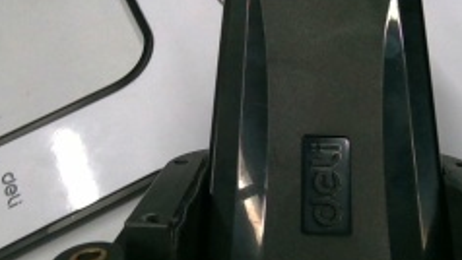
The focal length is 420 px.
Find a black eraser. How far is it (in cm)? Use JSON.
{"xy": [319, 160], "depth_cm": 7.8}
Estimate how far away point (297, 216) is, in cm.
7.5
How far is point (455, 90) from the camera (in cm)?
14.6
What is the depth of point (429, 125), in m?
0.081
